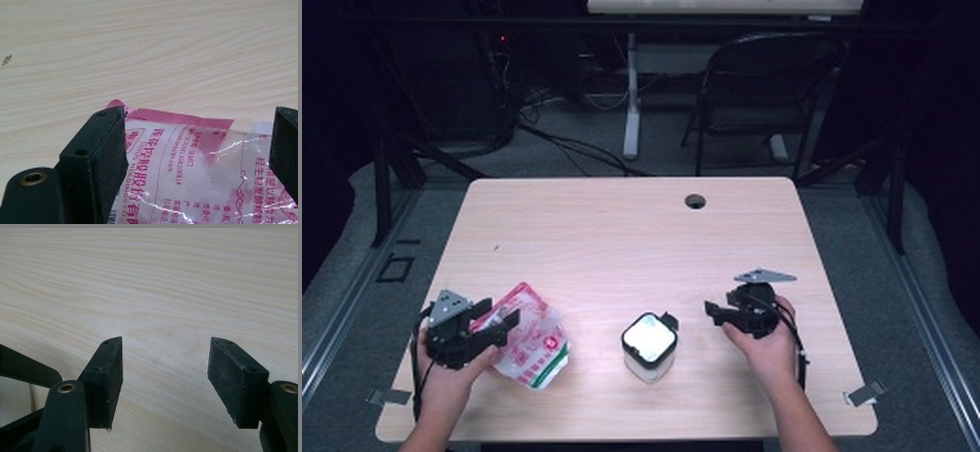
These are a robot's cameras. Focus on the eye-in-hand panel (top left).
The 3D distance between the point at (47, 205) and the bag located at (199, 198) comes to 8.9 cm.
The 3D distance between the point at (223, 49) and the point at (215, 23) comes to 5.2 cm.
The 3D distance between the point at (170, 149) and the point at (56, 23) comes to 23.9 cm.
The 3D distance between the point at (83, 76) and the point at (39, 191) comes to 21.0 cm.
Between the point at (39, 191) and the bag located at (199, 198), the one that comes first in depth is the point at (39, 191).
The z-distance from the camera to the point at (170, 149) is 15.0 cm.
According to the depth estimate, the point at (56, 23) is 32.6 cm from the camera.
